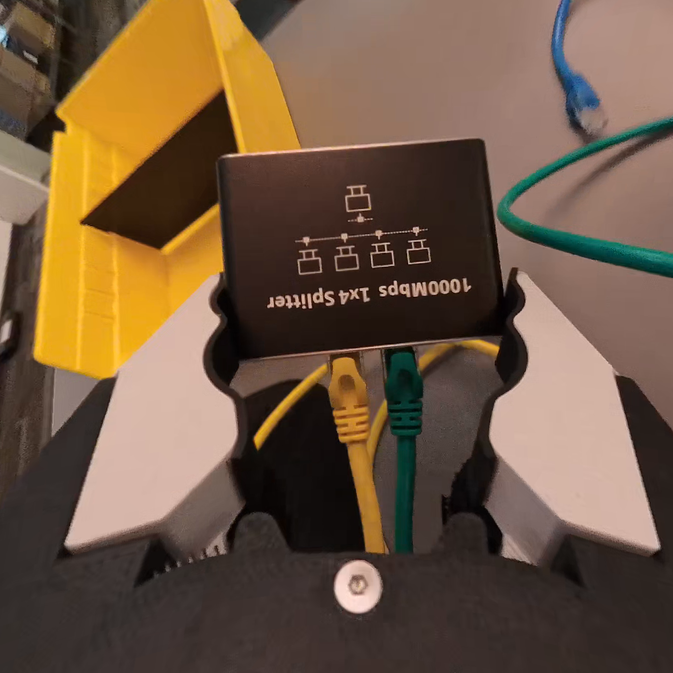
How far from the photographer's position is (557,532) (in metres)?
0.060

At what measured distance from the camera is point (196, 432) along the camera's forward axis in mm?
79

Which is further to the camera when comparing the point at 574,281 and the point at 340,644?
the point at 574,281

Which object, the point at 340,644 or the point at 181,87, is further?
the point at 181,87

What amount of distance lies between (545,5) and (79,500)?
13.74 inches

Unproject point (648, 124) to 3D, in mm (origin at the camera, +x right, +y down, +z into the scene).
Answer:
(162, -110, 186)

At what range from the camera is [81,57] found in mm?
3359

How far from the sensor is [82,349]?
1.068ft

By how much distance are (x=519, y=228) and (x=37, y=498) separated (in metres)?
0.143

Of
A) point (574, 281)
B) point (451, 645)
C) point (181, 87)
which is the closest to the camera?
point (451, 645)

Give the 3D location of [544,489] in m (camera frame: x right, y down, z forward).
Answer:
(0.034, 0.024, 0.064)

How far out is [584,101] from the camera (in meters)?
0.203

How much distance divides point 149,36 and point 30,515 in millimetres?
446

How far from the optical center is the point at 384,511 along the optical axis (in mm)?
238

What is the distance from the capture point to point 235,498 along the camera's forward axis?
0.252ft

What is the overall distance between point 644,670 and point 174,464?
0.069 m

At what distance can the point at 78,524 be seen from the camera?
6.7cm

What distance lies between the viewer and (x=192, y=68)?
39.9cm

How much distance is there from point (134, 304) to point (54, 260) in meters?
0.066

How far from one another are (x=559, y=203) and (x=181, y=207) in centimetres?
32.2

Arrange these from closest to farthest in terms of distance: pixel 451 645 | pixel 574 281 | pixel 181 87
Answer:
pixel 451 645 < pixel 574 281 < pixel 181 87

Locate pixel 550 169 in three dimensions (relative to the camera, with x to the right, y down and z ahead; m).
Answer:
(0.118, -0.092, 0.203)
